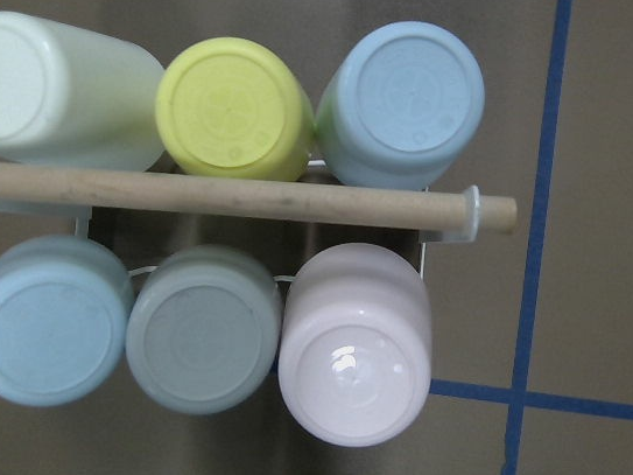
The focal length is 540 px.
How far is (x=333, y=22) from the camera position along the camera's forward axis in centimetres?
36.7

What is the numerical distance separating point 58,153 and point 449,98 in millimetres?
164

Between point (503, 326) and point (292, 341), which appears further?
point (503, 326)

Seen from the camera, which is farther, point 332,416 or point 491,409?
point 491,409

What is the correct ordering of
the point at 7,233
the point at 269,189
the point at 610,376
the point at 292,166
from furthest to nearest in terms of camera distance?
the point at 7,233 > the point at 610,376 > the point at 292,166 > the point at 269,189

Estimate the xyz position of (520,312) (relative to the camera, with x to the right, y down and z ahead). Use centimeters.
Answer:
(13.6, 5.0, 35.4)

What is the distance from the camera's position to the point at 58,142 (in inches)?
8.95

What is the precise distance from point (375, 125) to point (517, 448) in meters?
0.26

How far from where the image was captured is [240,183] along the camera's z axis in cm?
19.4

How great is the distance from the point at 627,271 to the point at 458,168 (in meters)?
0.13

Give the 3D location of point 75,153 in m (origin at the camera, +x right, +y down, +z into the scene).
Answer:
(-0.105, -0.037, 0.240)

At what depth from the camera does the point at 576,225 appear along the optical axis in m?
0.35

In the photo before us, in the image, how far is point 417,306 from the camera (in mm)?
230

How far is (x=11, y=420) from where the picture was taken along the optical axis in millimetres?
377

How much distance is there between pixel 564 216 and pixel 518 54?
114mm

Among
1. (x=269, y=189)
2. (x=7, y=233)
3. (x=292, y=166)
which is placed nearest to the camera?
(x=269, y=189)

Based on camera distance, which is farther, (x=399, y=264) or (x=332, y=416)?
(x=399, y=264)

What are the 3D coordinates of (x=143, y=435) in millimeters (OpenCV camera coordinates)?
(-116, 133, 370)

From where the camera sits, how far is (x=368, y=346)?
198 millimetres

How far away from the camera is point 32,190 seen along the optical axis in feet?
0.65

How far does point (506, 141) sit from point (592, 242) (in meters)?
0.09

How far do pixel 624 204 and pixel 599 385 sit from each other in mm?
121

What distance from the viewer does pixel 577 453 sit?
34.9 centimetres
